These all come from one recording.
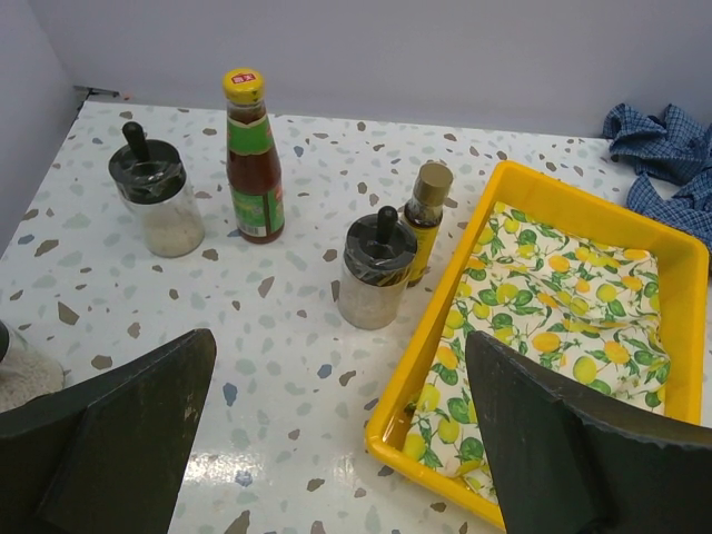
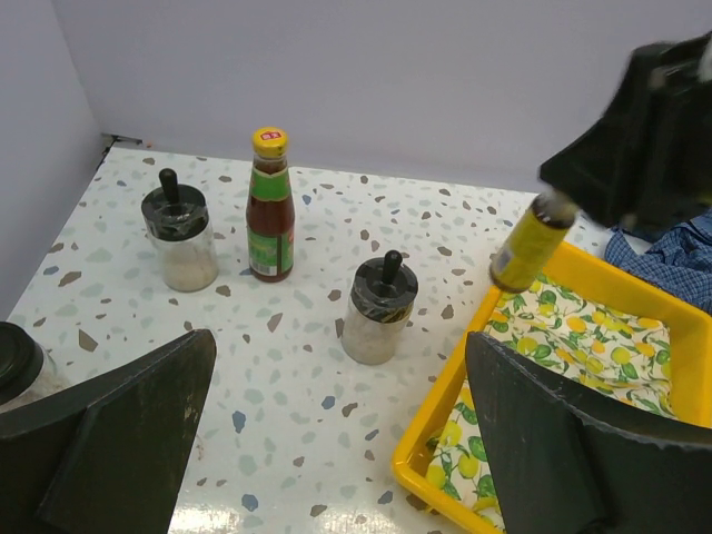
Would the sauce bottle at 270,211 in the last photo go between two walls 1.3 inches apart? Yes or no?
no
